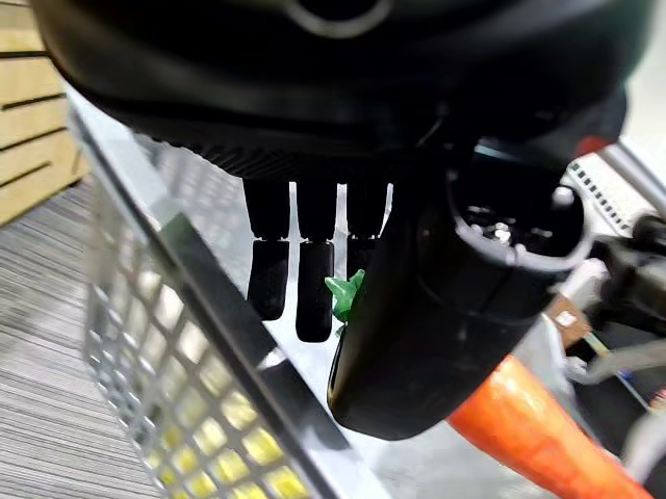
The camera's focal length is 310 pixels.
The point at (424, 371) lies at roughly 0.069 meters from the camera.
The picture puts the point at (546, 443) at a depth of 0.142 meters.
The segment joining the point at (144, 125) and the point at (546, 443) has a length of 0.185 meters.
